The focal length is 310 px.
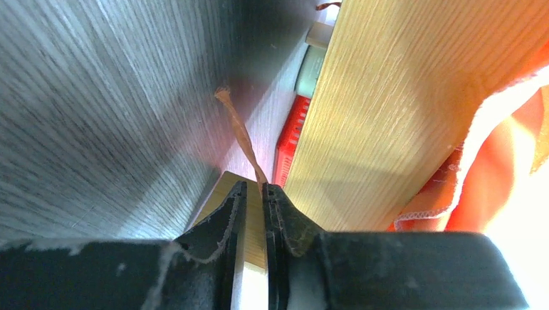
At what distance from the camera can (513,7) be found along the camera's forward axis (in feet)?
0.240

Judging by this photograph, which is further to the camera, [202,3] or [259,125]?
[259,125]

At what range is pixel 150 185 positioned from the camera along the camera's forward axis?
126 mm

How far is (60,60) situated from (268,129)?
1.057 ft

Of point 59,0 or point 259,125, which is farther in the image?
point 259,125

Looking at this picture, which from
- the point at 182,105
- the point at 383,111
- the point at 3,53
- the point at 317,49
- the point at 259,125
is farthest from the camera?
the point at 317,49

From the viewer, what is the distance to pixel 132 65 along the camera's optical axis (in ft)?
0.287

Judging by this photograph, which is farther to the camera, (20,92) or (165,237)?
(165,237)

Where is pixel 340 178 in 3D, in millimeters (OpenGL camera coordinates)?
(27, -9, -127)

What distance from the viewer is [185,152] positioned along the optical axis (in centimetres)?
15.1

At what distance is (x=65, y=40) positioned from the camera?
0.208ft

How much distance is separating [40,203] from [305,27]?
362mm

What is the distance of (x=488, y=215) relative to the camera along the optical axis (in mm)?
103

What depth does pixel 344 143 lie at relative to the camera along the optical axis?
0.115 metres

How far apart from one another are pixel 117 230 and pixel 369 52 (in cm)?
10.7

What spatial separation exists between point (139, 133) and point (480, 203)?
0.117 meters

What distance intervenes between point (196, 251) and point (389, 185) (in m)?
0.079

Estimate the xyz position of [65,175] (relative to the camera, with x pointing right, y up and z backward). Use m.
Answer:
(-0.054, -0.005, -0.077)

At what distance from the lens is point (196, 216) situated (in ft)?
0.687

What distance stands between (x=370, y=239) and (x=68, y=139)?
74 millimetres

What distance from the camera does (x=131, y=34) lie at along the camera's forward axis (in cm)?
8.2

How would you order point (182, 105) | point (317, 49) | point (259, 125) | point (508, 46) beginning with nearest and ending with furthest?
point (508, 46) → point (182, 105) → point (259, 125) → point (317, 49)

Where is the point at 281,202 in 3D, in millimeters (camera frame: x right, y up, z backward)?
(3, -18, -117)
